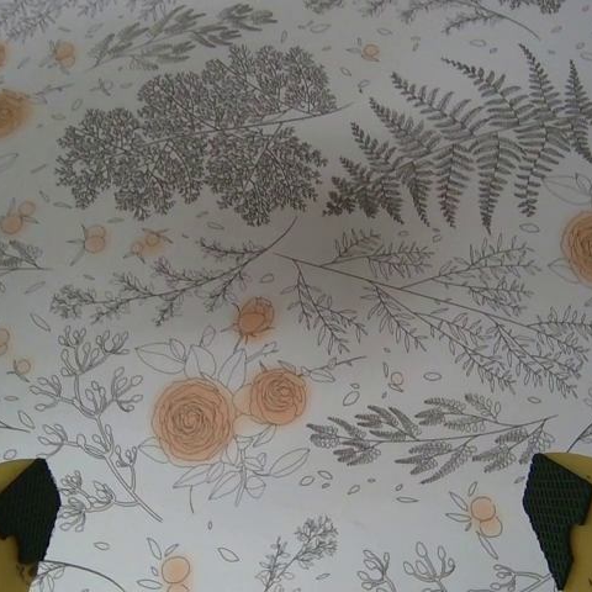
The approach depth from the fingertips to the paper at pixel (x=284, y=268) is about 0.155 m.
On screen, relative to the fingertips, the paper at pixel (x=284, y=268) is higher.
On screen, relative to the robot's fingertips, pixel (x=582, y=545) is lower.
